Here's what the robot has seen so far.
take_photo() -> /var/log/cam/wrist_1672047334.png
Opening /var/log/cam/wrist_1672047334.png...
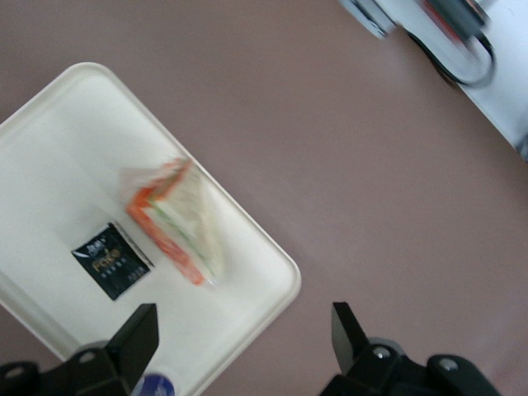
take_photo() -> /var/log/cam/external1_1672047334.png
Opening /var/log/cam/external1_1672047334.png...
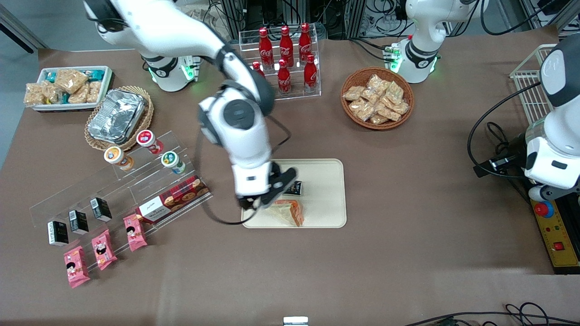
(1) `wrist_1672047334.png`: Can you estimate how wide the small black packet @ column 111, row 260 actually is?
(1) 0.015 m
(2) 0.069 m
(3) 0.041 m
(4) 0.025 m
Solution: (2)
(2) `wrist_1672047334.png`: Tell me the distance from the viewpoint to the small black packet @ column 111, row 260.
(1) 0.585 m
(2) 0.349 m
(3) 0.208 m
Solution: (2)
